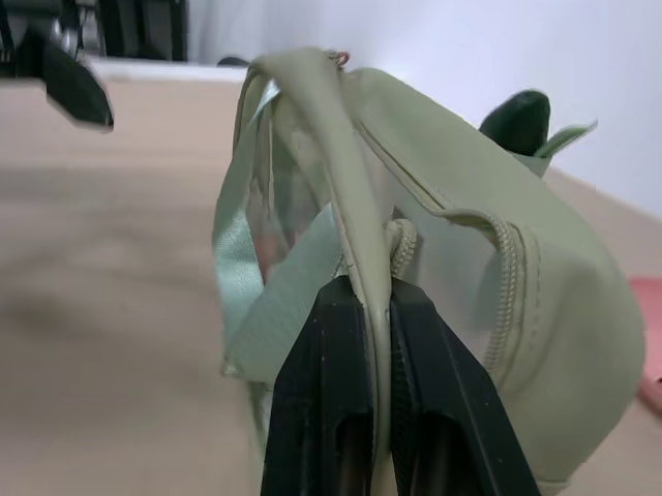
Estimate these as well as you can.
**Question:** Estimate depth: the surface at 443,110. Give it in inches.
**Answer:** 5.7 in

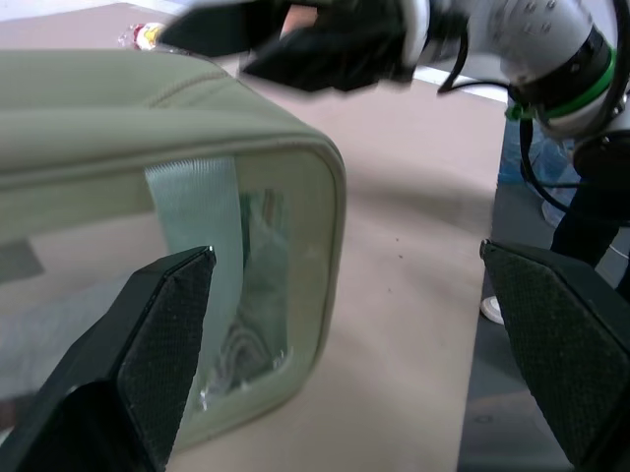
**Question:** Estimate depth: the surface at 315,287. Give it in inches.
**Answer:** 7.2 in

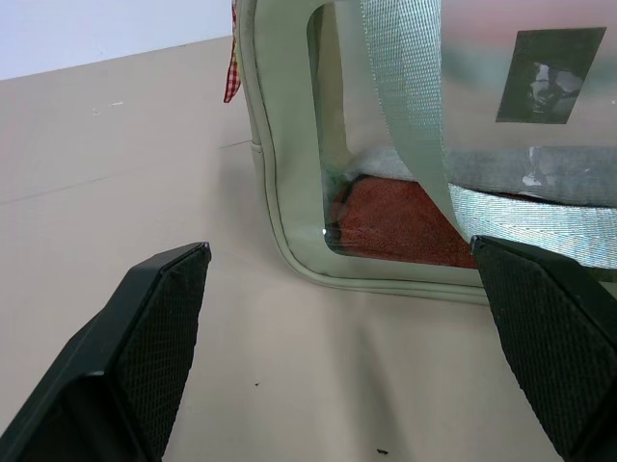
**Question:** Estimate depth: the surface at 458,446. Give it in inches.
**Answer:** 5.1 in

